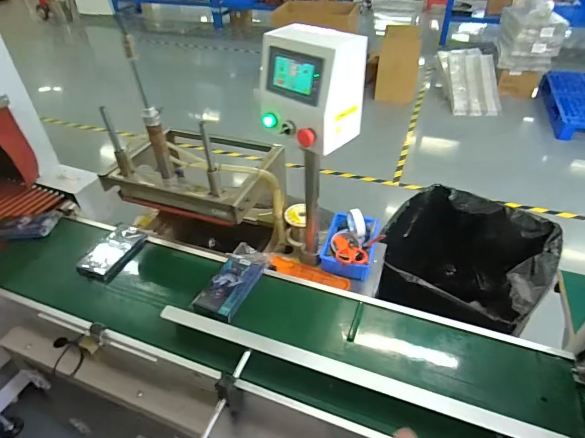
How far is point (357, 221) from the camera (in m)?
1.076
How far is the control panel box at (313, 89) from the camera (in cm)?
77.2
